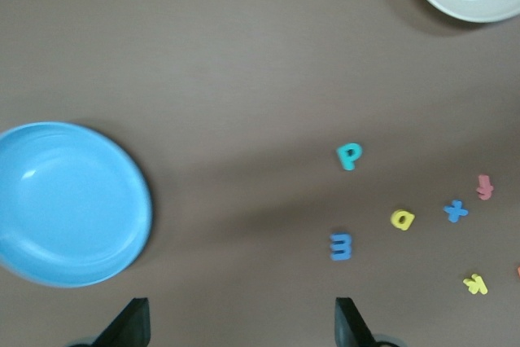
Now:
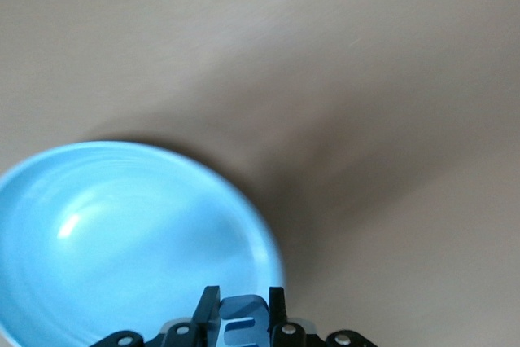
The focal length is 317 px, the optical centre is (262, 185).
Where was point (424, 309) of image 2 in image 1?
[223, 279]
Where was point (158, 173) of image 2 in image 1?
[100, 152]
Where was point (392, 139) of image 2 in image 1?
[223, 177]
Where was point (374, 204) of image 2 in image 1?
[207, 207]
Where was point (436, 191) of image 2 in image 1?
[240, 211]
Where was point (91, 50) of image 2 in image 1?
[90, 84]
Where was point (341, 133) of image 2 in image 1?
[199, 165]
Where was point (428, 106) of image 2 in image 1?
[243, 167]
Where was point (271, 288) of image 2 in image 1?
on the gripper
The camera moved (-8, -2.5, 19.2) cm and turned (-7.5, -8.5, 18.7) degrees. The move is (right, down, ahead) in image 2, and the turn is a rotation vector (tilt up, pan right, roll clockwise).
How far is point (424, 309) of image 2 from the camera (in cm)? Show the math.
Same point in image 1: (223, 279)
Lens distortion: small
Without the rotation = (223, 279) rotated by (7.5, 8.5, -18.7) degrees = (294, 236)
Shift in x = 294 - 424 = -130 px
Pixels from centre = 294 - 262 = 32 px
Depth = (focal length * move right - pixels from centre * move ahead) / shift = (317 * (-8) - 32 * 19.2) / (-130) = (-2536 - 614.4) / (-130) = -3150.4 / (-130) = 24.2 cm
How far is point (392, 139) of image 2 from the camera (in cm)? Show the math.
Same point in image 1: (223, 177)
Lens distortion: small
Without the rotation = (223, 177) rotated by (7.5, 8.5, -18.7) degrees = (262, 141)
Shift in x = 262 - 392 = -130 px
Pixels from centre = 262 - 262 = 0 px
Depth = (focal length * move right - pixels from centre * move ahead) / shift = (317 * (-8) - 0 * 19.2) / (-130) = (-2536 - 0) / (-130) = -2536 / (-130) = 19.5 cm
